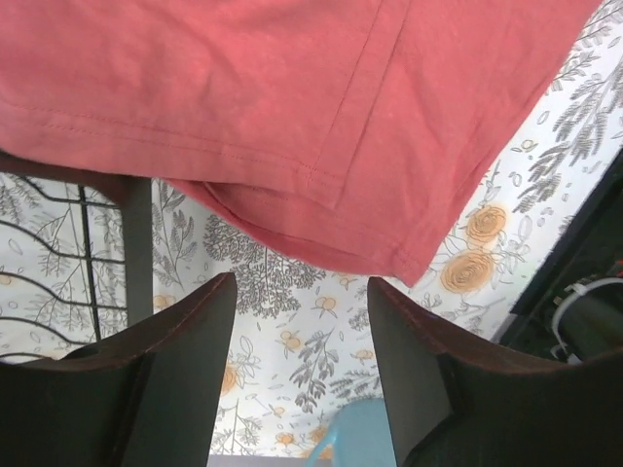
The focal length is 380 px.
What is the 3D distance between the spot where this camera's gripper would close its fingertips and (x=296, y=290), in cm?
12.5

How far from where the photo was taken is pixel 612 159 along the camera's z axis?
9.39 inches

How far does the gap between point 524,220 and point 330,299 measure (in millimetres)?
144

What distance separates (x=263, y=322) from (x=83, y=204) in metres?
0.144

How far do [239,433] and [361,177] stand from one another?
10.98 inches

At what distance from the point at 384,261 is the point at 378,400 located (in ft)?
0.543

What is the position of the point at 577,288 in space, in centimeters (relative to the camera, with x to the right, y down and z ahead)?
(20.2, 3.8, 27.8)

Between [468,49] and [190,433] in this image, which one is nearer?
[190,433]

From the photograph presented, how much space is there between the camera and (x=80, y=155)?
0.151m

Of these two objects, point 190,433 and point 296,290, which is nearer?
point 190,433

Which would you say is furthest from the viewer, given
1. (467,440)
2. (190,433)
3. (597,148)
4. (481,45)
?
(597,148)

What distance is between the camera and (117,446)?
0.063m

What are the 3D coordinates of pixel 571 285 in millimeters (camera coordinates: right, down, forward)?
(200, 36, 282)

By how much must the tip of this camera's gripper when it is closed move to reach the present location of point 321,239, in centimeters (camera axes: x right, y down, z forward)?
(1.3, -1.6, 9.0)

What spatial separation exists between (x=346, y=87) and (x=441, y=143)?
0.208 ft

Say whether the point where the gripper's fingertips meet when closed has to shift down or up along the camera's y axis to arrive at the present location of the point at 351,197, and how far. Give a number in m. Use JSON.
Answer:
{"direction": "up", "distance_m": 0.042}

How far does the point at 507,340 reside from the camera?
1.058 feet

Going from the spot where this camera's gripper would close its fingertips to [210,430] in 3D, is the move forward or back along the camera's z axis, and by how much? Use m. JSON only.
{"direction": "back", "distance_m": 0.033}

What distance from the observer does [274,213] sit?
22.7 centimetres

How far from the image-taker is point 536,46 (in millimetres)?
189

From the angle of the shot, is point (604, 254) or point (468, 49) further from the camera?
point (604, 254)

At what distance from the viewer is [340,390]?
0.339m

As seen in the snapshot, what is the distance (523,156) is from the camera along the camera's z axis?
232mm

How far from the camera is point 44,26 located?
0.151 m

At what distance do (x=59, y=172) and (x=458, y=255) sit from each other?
9.49 inches

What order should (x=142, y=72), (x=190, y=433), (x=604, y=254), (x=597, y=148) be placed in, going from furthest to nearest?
(x=604, y=254) > (x=597, y=148) > (x=142, y=72) > (x=190, y=433)

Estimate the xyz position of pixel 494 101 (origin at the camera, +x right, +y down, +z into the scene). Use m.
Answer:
(0.102, -0.073, 0.203)
